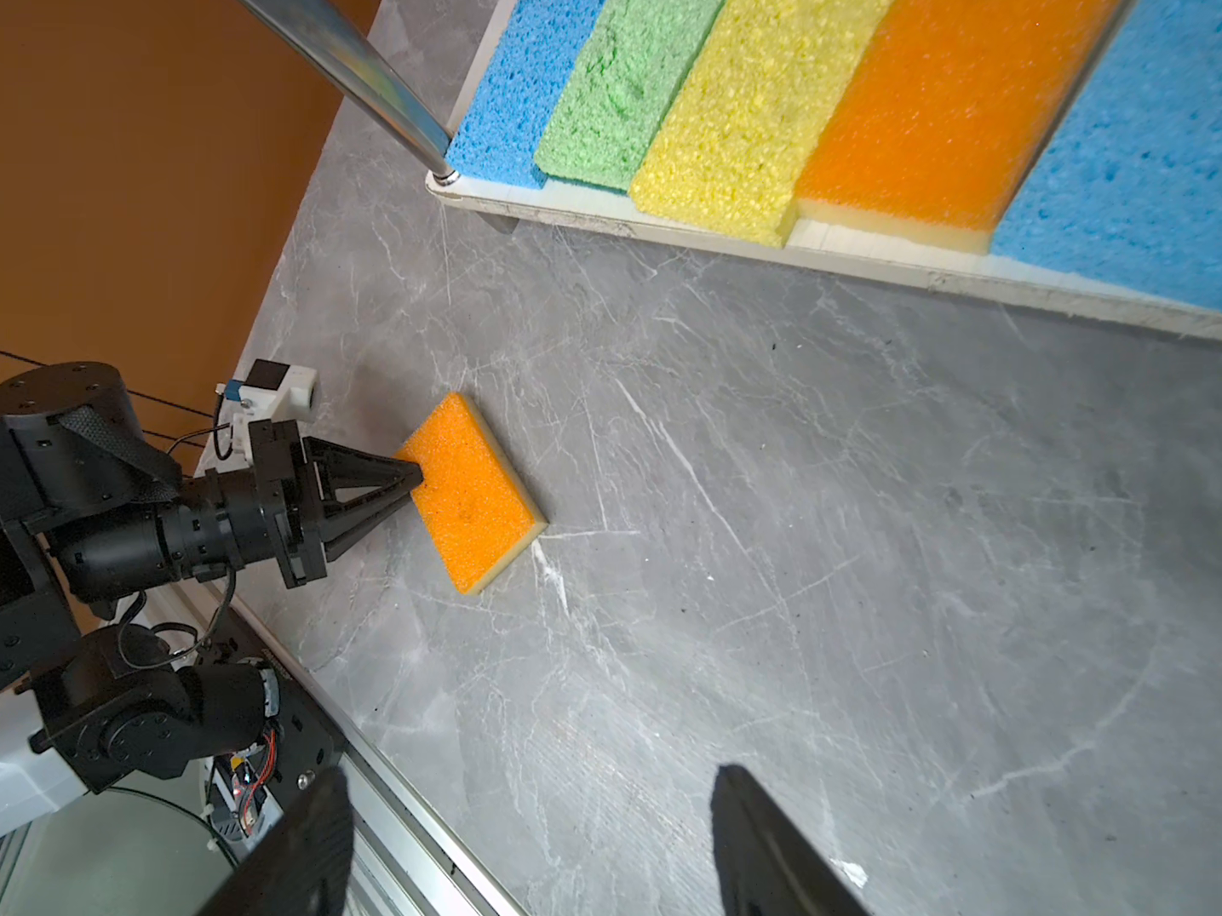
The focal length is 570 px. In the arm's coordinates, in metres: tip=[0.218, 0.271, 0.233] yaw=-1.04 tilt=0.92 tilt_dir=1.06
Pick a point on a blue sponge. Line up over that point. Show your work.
Blue sponge: pixel (1193, 187)
Going straight down, the gripper lands at: (781, 697)
Gap right in the picture ≈ 0.146 m
Gap up in the picture ≈ 0.142 m
Picture right, in the arm's axes = (cos(yaw), sin(yaw)) = (cos(-1.04), sin(-1.04)) = (0.506, -0.862)
Picture up, in the arm's axes = (-sin(yaw), cos(yaw)) = (0.862, 0.506)
Move = gap right · picture right + gap up · picture up = 0.146 · (0.506, -0.862) + 0.142 · (0.862, 0.506) = (0.196, -0.054) m
Goal = tip + move = (0.218, 0.271) + (0.196, -0.054) = (0.414, 0.217) m
Length of the move = √(0.196² + (-0.054)²) = 0.203 m
Lined up before moving (within 0.02 m)? 0.203 ≥ 0.02, so no
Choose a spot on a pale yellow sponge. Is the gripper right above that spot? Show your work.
Pale yellow sponge: pixel (796, 24)
Going straight down, the gripper lands at: (781, 697)
Gap right in the picture ≈ 0.054 m
Gap up in the picture ≈ 0.264 m
Picture right, in the arm's axes = (cos(yaw), sin(yaw)) = (cos(-1.04), sin(-1.04)) = (0.506, -0.862)
Picture up, in the arm's axes = (-sin(yaw), cos(yaw)) = (0.862, 0.506)
Move = gap right · picture right + gap up · picture up = 0.054 · (0.506, -0.862) + 0.264 · (0.862, 0.506) = (0.255, 0.087) m
Goal = tip + move = (0.218, 0.271) + (0.255, 0.087) = (0.473, 0.358) m
Length of the move = √(0.255² + 0.087²) = 0.269 m
Lined up (within 0.02 m)? 0.269 ≥ 0.02, so no
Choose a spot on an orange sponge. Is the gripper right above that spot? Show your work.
Orange sponge: pixel (983, 42)
Going straight down, the gripper lands at: (781, 697)
Gap right in the picture ≈ 0.110 m
Gap up in the picture ≈ 0.213 m
Picture right, in the arm's axes = (cos(yaw), sin(yaw)) = (cos(-1.04), sin(-1.04)) = (0.506, -0.862)
Picture up, in the arm's axes = (-sin(yaw), cos(yaw)) = (0.862, 0.506)
Move = gap right · picture right + gap up · picture up = 0.110 · (0.506, -0.862) + 0.213 · (0.862, 0.506) = (0.239, 0.013) m
Goal = tip + move = (0.218, 0.271) + (0.239, 0.013) = (0.457, 0.284) m
Length of the move = √(0.239² + 0.013²) = 0.239 m
Lined up (within 0.02 m)? 0.239 ≥ 0.02, so no
